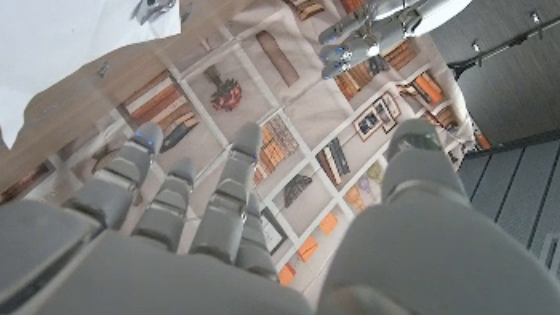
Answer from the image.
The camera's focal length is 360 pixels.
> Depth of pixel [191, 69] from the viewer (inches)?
34.1
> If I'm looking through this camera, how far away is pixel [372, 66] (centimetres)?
119.9
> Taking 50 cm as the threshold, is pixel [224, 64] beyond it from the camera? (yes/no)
yes
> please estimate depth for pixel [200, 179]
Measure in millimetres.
833
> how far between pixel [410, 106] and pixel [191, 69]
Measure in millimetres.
774
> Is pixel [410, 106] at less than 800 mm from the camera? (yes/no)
no
